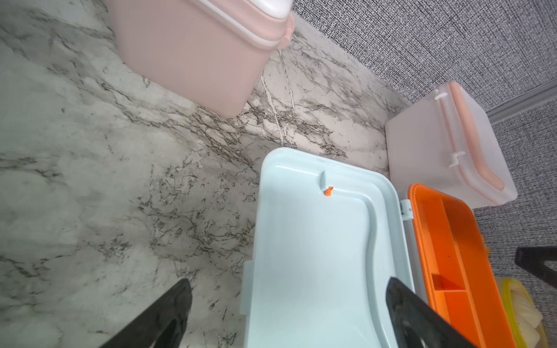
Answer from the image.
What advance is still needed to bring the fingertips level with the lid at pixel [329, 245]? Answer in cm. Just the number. 7.6
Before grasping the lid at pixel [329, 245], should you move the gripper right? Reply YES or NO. YES
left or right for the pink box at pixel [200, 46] left
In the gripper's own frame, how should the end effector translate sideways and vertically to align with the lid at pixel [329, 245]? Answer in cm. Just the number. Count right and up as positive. (4.3, -5.0)
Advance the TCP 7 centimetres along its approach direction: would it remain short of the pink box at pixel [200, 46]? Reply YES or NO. YES
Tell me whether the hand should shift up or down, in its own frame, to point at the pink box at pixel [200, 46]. up
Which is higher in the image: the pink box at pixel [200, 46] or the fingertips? the pink box at pixel [200, 46]
